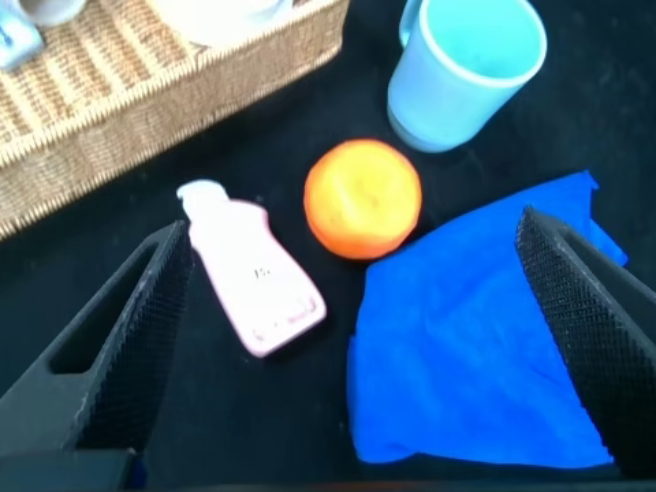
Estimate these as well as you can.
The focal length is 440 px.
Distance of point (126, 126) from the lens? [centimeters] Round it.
26
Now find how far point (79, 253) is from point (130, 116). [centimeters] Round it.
9
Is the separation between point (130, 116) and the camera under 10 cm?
No
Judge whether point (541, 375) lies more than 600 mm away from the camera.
No
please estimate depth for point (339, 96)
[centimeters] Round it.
34
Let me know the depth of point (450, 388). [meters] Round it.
0.25
